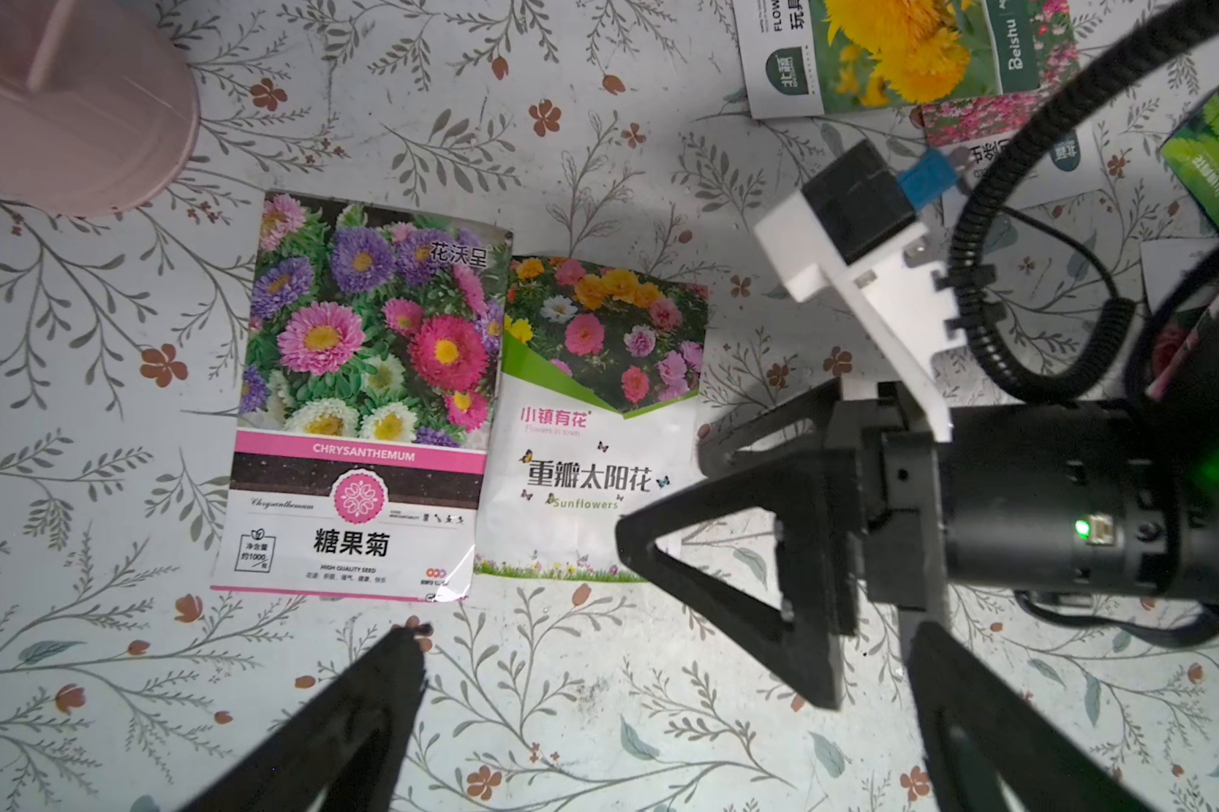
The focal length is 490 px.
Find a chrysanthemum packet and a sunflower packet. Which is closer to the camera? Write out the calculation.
Chrysanthemum packet: pixel (371, 359), depth ~ 23.8 cm
Sunflower packet: pixel (873, 21), depth ~ 27.9 cm
Depths: 23.8 < 27.9
Closer: chrysanthemum packet
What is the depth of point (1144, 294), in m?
0.305
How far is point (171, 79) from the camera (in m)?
0.213
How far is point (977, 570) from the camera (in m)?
0.147
